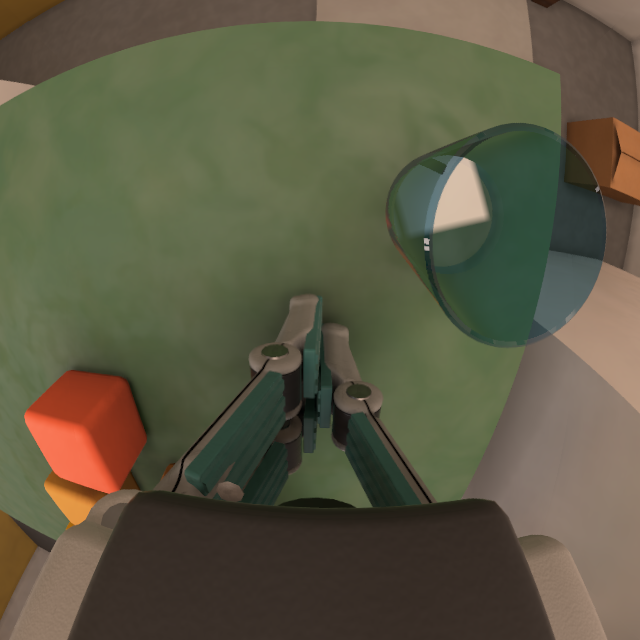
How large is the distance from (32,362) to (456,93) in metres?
0.298

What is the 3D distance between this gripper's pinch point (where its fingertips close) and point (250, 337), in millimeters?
40

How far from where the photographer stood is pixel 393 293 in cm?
14.4

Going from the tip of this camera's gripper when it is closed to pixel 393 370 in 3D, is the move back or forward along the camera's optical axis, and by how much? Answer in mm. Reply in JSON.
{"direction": "forward", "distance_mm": 28}

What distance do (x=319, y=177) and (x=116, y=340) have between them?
0.137 metres

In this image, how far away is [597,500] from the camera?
18.2 centimetres

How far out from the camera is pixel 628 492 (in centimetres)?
14.9

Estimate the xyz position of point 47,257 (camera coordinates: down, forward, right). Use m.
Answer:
(-0.035, 0.136, -0.154)

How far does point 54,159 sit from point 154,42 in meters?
0.079

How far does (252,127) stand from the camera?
11.5cm

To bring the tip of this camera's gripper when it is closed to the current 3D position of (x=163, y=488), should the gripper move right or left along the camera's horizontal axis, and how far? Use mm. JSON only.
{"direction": "left", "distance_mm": 29}

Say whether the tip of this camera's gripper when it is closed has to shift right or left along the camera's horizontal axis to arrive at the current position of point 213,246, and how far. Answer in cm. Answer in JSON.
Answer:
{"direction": "left", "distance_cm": 4.7}

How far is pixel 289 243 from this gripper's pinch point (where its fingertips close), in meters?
0.050

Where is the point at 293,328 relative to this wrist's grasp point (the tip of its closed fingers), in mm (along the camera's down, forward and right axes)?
(-13, -26, -8)

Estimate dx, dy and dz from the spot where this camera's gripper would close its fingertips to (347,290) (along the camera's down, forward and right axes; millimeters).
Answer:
(-29, 12, 13)

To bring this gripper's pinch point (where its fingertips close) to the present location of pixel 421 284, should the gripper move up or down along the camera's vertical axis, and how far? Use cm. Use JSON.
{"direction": "up", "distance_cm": 3.2}

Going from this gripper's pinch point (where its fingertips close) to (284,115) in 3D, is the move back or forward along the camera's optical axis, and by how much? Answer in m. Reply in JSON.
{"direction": "back", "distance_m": 0.019}

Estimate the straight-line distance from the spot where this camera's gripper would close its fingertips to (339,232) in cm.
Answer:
5.3

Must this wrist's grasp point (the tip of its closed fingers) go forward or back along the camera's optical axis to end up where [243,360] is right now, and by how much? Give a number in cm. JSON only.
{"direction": "forward", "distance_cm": 2.7}

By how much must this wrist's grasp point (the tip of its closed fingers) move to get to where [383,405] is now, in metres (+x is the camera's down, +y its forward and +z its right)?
(0.031, 0.038, 0.035)
